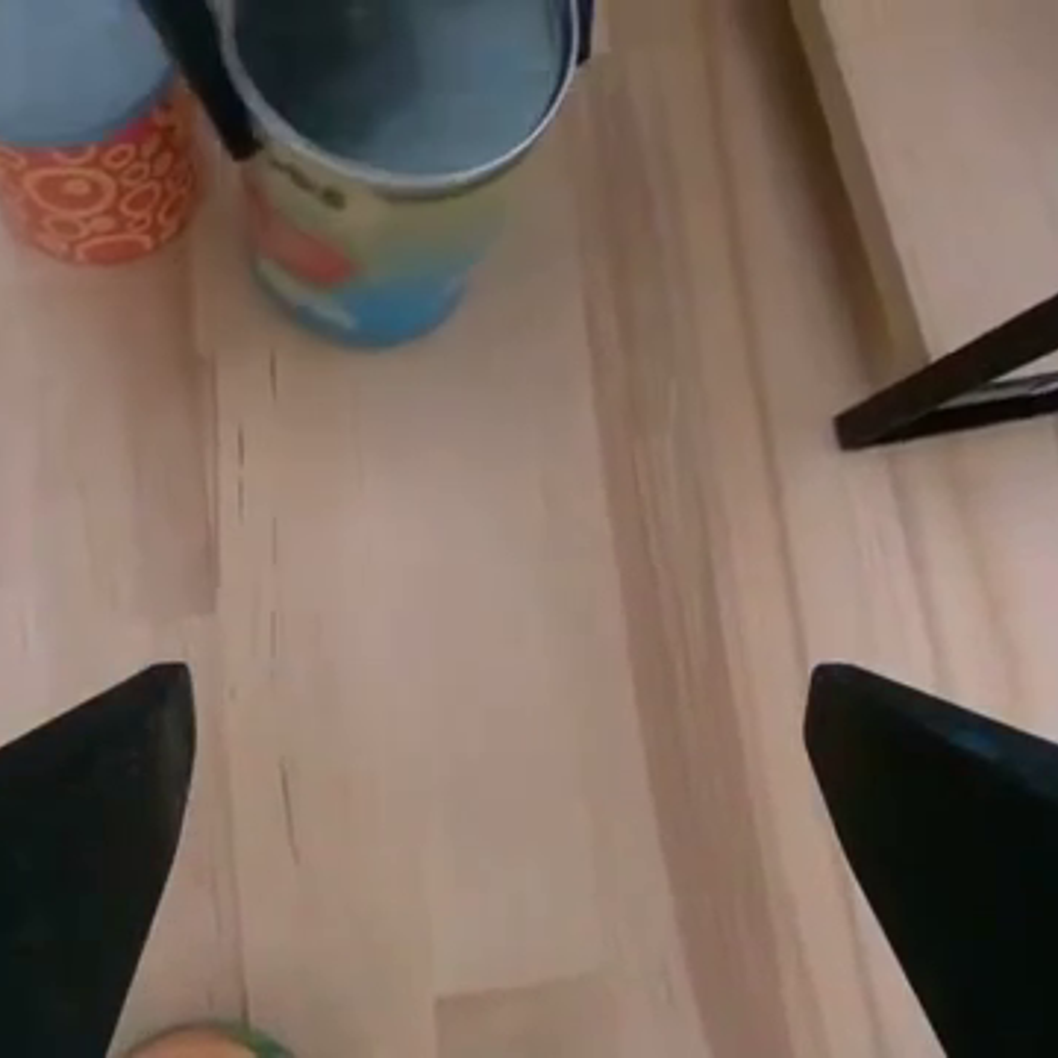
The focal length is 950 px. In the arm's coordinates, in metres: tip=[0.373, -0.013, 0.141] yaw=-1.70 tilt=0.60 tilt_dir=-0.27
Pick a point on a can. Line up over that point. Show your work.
Can: pixel (42, 74)
Spot straight below the gripper: (410, 733)
Error right in the image ≈ -0.094 m
Error up in the image ≈ 0.151 m
Image right, in the arm's axes = (cos(yaw), sin(yaw)) = (cos(-1.70), sin(-1.70)) = (-0.129, -0.992)
Image up, in the arm's axes = (-sin(yaw), cos(yaw)) = (0.992, -0.129)
Move = error right * image right + error up * image up = -0.094 * (-0.129, -0.992) + 0.151 * (0.992, -0.129) = (0.162, 0.074) m
New position = tip + move = (0.373, -0.013) + (0.162, 0.074) = (0.535, 0.061) m
Distance to move = sqrt(0.162^2 + 0.074^2) = 0.178 m
Lined up before moving (within 0.02 m)? 0.178 >= 0.02, so no
